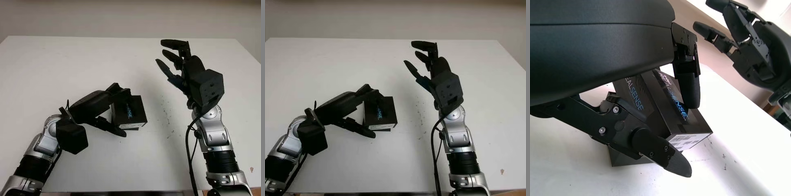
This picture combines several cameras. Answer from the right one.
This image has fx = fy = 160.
closest between pixel (725,169) and pixel (630,171) - Pixel (630,171)
camera range to pixel (543,130) - 15.7 centimeters
pixel (540,147) distance from viewpoint - 14.5 centimeters
camera-nearest of pixel (789,61) and pixel (551,133) - Pixel (551,133)
pixel (728,189) depth - 21.8 centimeters
3D dist pixel (728,189) to pixel (551,133) - 23.0 centimeters
3D dist pixel (725,169) to pixel (789,61) - 19.1 centimeters
